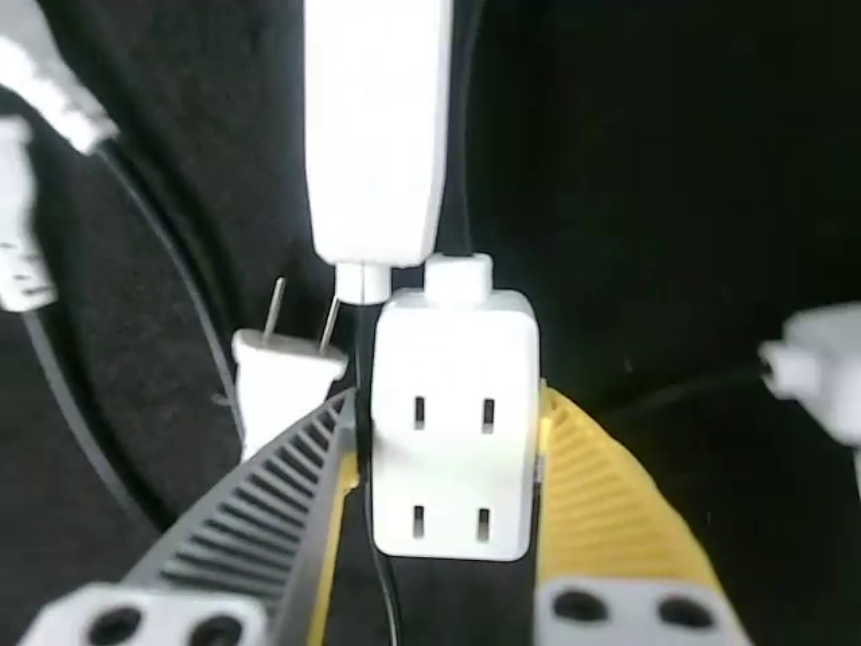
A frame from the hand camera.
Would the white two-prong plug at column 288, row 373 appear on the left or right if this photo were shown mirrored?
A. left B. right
B. right

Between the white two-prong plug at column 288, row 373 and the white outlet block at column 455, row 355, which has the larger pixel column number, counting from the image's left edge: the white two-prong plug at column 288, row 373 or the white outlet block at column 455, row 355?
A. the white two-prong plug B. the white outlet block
B. the white outlet block

